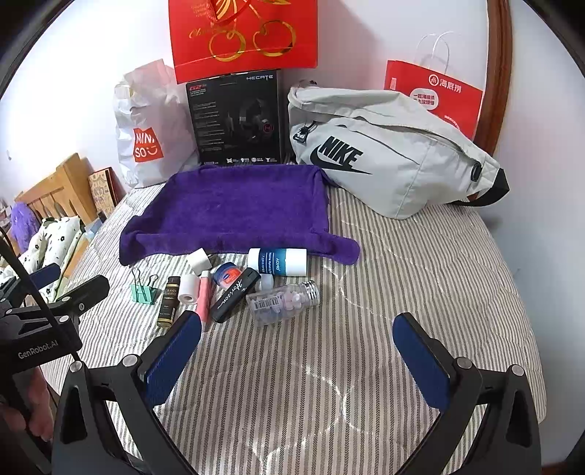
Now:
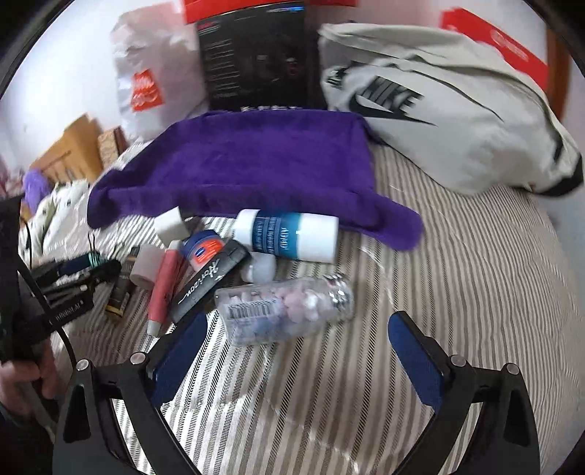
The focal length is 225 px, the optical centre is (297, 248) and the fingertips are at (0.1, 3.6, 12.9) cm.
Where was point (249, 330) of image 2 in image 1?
[265, 314]
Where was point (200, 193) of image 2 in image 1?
[218, 239]
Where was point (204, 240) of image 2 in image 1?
[227, 269]
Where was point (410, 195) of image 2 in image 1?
[355, 226]
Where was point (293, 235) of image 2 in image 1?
[282, 262]
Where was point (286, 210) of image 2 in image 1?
[276, 247]
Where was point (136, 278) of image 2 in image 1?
[182, 297]
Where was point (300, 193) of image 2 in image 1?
[283, 236]
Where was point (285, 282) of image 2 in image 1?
[281, 288]
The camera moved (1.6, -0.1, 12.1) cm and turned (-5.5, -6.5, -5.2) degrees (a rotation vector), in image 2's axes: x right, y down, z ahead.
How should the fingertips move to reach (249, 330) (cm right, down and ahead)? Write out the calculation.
Same point in image 1: (265, 314)
Lens distortion: small
With the camera's turn undone = (265, 314) rotated by (5.5, 6.5, 5.2) degrees = (286, 289)
Parallax in y = 289 - 330 = -41 px
Pixels from centre = 289 - 248 = 41 px
Depth = (focal length * move down - pixels from centre * move ahead) / parallax = (225 * (-0.1) - 41 * 12.1) / (-41) = (-22.5 - 496.1) / (-41) = -518.6 / (-41) = 12.6 cm
Right of the camera: about -2.9 cm
Down from the camera: about 4.9 cm
From the fingertips = (right, down, depth) - fingertips = (-2.9, 4.9, 12.6) - (0.1, 3.6, 12.9) = (-3.0, 1.3, -0.3) cm
Between the fingers? maybe
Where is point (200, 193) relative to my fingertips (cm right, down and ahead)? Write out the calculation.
Same point in image 1: (218, 239)
Lens distortion: too large to triangulate
Estimated depth: about 18.6 cm
Right of the camera: about -8.8 cm
Down from the camera: about -5.0 cm
From the fingertips = (right, down, depth) - fingertips = (-8.8, -5.0, 18.6) - (0.1, 3.6, 12.9) = (-8.9, -8.6, 5.7) cm
Between the fingers? no
